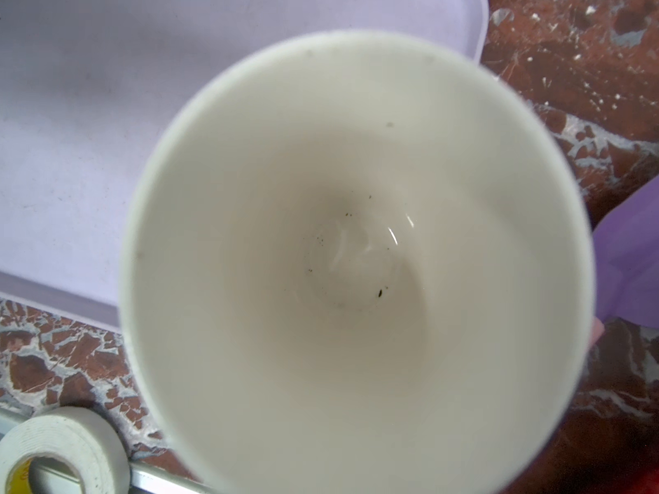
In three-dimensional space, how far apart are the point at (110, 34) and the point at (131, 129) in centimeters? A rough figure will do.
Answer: 5 cm
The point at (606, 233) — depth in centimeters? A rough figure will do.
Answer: It's 13 cm away.
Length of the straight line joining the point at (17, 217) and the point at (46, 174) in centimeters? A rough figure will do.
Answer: ~3 cm
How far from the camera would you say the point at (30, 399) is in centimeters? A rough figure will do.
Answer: 17 cm or so.
